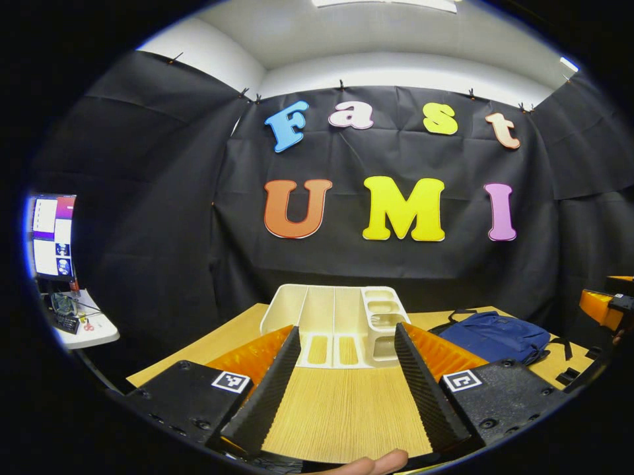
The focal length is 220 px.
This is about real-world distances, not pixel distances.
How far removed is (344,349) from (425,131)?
1.075 m

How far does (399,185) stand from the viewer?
0.810m

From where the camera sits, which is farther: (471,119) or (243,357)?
(471,119)

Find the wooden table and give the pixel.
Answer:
(348, 415)

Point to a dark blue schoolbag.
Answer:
(496, 335)

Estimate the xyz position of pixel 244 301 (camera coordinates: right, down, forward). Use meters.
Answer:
(-0.362, 0.344, 0.930)

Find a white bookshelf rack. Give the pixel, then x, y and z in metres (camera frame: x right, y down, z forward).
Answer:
(335, 320), at (0.050, 0.296, 0.609)

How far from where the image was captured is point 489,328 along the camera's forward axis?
1.371ft

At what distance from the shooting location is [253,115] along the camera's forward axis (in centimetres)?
99.1

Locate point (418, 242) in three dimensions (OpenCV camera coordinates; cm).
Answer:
(41.1, 2.3, 78.0)

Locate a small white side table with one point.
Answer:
(84, 326)

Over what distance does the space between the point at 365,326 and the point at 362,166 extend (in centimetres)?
73.1

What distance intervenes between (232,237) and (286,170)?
1.426 feet

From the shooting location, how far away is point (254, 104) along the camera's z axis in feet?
3.308

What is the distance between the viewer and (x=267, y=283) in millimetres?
904

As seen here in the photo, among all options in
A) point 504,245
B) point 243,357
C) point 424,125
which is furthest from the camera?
point 424,125

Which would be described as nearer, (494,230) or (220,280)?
(494,230)

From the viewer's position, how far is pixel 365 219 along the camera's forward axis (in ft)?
2.772

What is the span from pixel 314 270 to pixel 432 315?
1.797 feet

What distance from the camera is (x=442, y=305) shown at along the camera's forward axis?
738 mm

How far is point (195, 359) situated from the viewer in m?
0.378

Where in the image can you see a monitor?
(53, 237)
